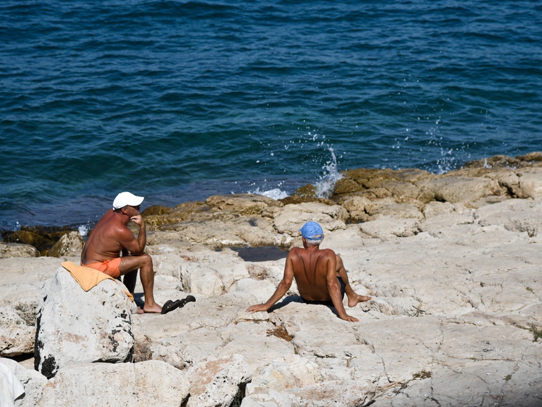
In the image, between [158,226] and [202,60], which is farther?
[202,60]

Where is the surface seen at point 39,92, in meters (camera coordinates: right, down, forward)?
(-6.96, -3.33, 38.37)

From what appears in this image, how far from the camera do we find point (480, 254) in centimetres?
1717

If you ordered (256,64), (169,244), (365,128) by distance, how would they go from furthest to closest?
(256,64)
(365,128)
(169,244)

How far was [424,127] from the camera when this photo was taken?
119 ft

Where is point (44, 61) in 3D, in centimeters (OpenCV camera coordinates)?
(-754, -470, 4250)

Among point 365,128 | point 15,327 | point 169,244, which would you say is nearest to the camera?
point 15,327

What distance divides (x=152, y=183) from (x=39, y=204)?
339cm

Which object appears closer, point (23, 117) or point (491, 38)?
point (23, 117)

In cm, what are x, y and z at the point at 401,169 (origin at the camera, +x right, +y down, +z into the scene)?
(285, -73, 2791)

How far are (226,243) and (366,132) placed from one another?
45.8 feet

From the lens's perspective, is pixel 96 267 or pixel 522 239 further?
pixel 522 239

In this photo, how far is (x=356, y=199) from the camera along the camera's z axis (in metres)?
24.5

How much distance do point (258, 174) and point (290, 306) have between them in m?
17.0

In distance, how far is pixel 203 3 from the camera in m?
52.2

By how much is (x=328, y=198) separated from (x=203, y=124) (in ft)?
34.7

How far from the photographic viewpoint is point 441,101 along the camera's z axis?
39.1 m

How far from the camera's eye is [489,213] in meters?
21.3

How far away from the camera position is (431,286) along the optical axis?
49.4 ft

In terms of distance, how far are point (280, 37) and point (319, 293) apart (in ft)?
111

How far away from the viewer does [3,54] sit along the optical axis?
43.2m

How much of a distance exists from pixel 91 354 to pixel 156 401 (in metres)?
1.37

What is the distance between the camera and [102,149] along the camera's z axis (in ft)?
109
